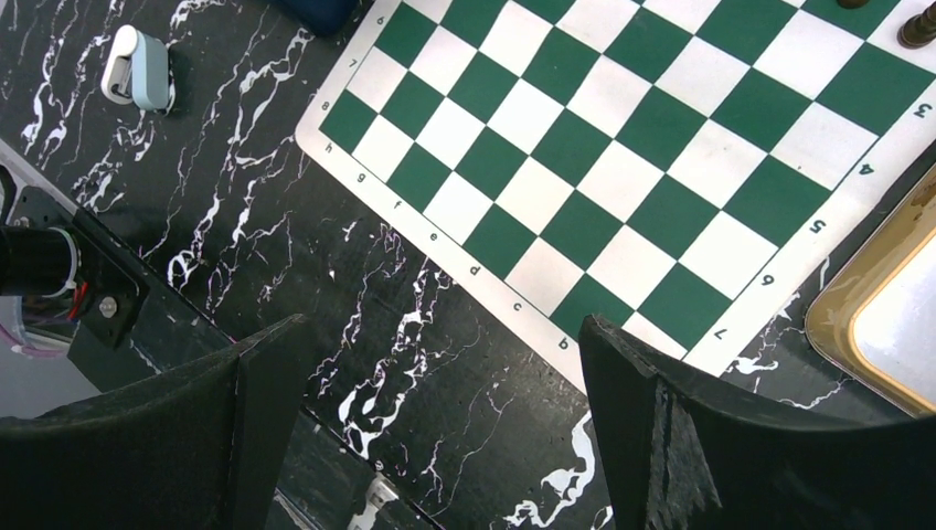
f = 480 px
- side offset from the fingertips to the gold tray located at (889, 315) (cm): right by 22.0
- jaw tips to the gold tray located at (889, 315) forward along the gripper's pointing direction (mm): 50
